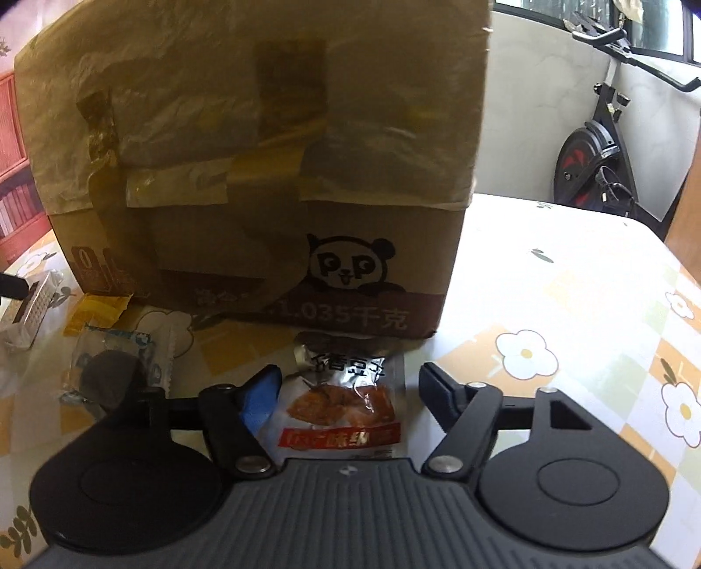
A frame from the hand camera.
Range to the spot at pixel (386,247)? Close to 15 centimetres.
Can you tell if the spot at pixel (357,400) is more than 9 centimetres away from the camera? Yes
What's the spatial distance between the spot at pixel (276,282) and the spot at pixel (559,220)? It comes to 33 centimetres.
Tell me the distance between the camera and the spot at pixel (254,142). I'd estimate 12 centimetres.
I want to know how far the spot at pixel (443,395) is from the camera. 10 centimetres.
